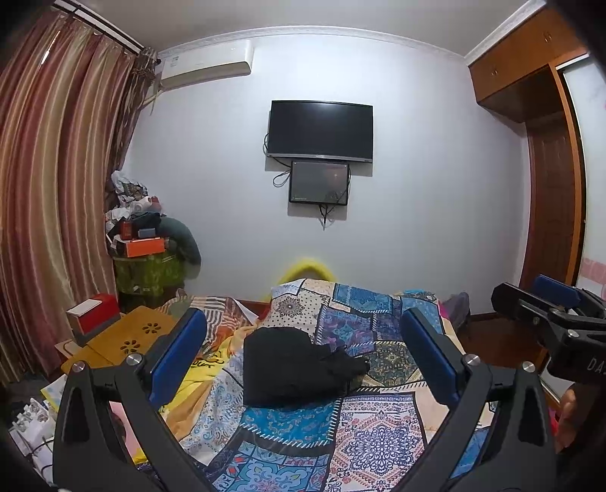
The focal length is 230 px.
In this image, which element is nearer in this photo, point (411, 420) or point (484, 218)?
point (411, 420)

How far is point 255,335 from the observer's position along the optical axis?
0.61m

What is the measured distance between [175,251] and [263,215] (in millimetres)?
715

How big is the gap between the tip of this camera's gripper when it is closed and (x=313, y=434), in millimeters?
430

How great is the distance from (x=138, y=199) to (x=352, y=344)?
1789 mm

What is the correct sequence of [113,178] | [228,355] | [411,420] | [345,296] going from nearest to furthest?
[411,420], [228,355], [345,296], [113,178]

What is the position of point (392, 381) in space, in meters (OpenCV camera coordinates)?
(0.217, 0.337, 0.466)

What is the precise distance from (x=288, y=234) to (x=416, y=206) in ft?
3.17

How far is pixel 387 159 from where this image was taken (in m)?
1.51

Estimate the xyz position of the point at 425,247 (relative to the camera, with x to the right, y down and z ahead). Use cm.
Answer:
(93.0, 3.0, 160.3)

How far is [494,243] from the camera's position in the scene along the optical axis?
1555mm

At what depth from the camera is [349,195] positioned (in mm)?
1574

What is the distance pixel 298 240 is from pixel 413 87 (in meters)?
1.54

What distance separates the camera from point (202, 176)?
1.60 meters

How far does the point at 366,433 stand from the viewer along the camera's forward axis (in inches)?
12.61

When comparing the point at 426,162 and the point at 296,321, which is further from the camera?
the point at 426,162

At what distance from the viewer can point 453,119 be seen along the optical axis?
1.41 meters

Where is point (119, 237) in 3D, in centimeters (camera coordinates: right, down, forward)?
(-125.9, -4.5, 122.3)

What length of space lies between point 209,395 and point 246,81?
1.94 m

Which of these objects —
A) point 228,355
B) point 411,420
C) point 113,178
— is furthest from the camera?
point 113,178

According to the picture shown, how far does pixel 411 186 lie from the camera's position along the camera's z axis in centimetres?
153.3

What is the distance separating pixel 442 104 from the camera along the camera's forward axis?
1396 mm

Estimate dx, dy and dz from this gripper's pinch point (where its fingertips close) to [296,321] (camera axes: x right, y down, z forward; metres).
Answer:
(-0.025, 0.224, 0.614)

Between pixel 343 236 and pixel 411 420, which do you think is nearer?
pixel 411 420

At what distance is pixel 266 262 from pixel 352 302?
909 millimetres

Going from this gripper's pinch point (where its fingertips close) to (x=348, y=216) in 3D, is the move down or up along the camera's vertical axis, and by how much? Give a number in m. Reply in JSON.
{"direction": "up", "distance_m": 0.224}

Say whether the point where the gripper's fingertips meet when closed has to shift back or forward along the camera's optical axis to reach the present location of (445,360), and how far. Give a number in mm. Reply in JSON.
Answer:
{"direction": "back", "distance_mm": 57}
